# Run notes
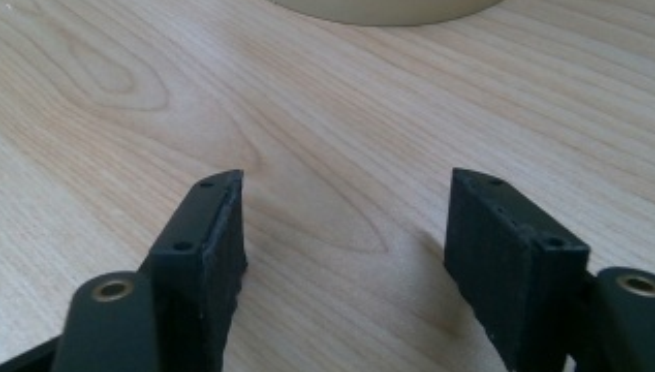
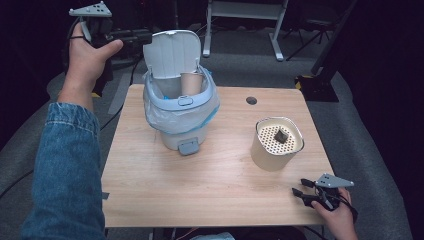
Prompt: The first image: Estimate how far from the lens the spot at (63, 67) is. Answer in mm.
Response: Around 138mm

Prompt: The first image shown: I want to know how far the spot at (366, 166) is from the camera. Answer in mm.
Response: Around 124mm

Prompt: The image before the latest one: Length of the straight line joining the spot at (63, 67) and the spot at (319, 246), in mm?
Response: Around 102mm

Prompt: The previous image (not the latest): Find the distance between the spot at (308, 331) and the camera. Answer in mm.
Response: Around 101mm

